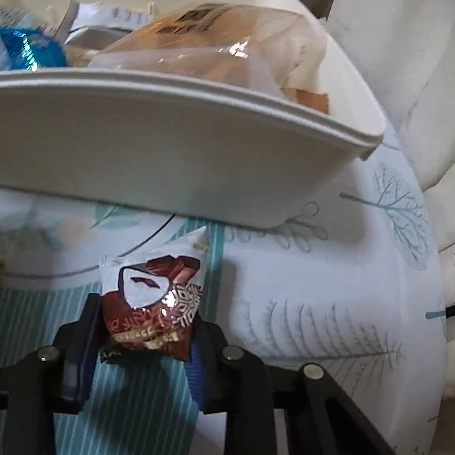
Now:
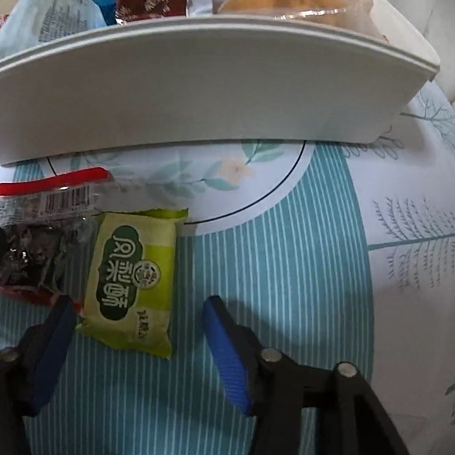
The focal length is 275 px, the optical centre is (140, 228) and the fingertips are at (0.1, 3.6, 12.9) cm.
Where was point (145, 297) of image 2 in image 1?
out of view
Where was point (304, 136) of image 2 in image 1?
[173, 208]
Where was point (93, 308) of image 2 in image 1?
out of view
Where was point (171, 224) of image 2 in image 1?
out of view
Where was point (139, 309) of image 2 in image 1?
out of view
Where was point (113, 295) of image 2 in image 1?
out of view
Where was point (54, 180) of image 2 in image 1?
out of view
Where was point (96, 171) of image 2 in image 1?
out of view
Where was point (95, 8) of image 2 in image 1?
[2, 42]
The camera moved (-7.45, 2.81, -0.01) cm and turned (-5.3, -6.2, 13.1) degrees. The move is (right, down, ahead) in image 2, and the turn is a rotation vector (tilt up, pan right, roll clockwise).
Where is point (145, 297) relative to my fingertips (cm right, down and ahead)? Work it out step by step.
Same point in image 1: out of view, so can't triangulate
Estimated depth ≈ 12.0 cm
Right of the camera = (x - centre x) × depth / focal length = (145 - 140) × 12.0 / 275 = 0.2 cm
Down from the camera = (y - centre y) × depth / focal length = (297 - 228) × 12.0 / 275 = 3.0 cm
Offset = (right, down, depth) - fingertips = (0.2, 3.0, 12.0) - (0.1, 3.6, 12.9) = (0.1, -0.6, -0.9) cm
If I closed now, would that point be between the fingertips? yes
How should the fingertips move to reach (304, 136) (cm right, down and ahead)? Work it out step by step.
Same point in image 1: (173, 208)
Lens distortion: too large to triangulate
Estimated depth ≈ 13.6 cm
Right of the camera ≈ 9.8 cm
Down from the camera ≈ -5.5 cm
Offset = (right, down, depth) - fingertips = (9.8, -5.5, 13.6) - (0.1, 3.6, 12.9) = (9.7, -9.1, 0.7) cm
If I closed now, would that point be between the fingertips? no
